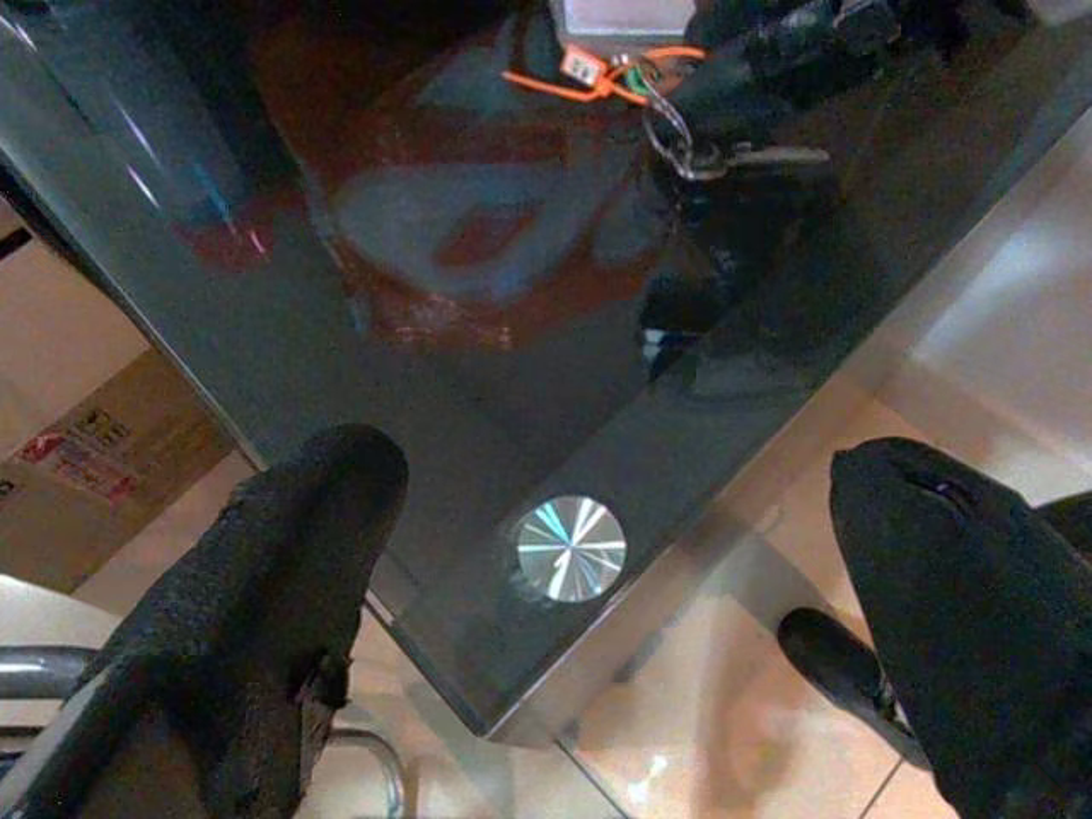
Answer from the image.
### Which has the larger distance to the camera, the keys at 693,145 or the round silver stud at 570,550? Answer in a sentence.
Of the keys at 693,145 and the round silver stud at 570,550, the one farther from the camera is the keys.

